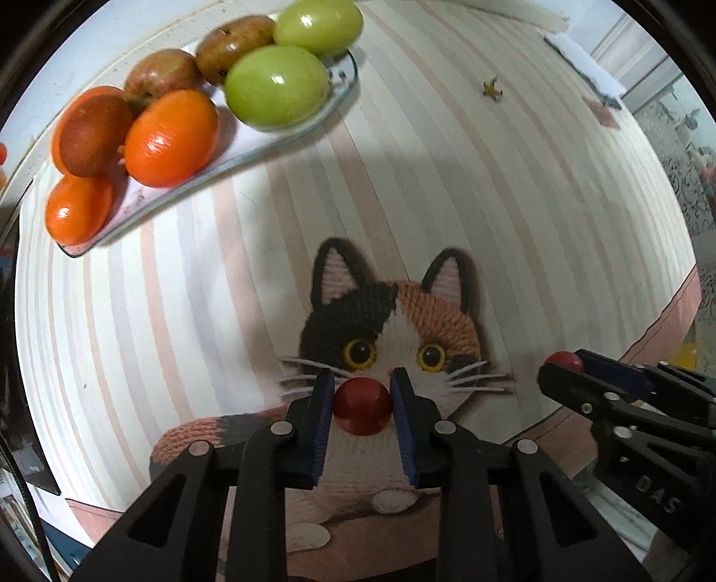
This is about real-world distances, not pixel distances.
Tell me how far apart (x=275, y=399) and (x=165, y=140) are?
0.15 m

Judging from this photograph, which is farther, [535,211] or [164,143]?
[535,211]

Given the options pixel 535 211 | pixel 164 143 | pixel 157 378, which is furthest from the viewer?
pixel 535 211

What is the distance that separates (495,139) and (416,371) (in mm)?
173

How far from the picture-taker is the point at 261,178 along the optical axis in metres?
0.15

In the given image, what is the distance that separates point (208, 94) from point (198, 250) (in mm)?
135

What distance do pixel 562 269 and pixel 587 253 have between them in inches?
1.47

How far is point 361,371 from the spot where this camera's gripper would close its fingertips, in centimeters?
0.9

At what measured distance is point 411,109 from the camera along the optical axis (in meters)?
0.16

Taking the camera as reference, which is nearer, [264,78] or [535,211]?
[264,78]

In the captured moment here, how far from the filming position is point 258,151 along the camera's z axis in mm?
125

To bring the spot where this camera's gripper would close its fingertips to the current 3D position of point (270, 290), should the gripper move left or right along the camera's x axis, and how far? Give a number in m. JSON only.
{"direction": "left", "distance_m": 0.048}

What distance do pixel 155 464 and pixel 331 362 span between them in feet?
0.50

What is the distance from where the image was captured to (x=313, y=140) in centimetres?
15.1

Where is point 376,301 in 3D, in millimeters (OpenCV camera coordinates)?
(8, -1, 143)

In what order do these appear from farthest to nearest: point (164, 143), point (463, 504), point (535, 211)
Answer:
point (535, 211) → point (164, 143) → point (463, 504)

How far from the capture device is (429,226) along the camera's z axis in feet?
0.49

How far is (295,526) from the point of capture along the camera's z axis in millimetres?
127

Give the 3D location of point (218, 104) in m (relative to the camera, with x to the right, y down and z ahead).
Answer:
(-0.106, -0.149, 0.144)

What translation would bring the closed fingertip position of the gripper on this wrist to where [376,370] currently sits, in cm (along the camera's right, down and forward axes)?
(0.9, -0.1, 0.9)

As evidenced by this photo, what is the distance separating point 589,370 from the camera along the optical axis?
0.12 metres

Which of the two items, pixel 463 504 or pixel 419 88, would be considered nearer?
pixel 463 504

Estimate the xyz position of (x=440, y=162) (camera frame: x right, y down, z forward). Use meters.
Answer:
(0.051, -0.091, 0.153)

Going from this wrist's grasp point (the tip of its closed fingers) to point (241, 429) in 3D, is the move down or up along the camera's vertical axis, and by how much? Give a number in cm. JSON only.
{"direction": "down", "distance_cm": 3.6}

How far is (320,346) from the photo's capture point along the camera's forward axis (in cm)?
14.0

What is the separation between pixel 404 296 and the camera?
0.14 m
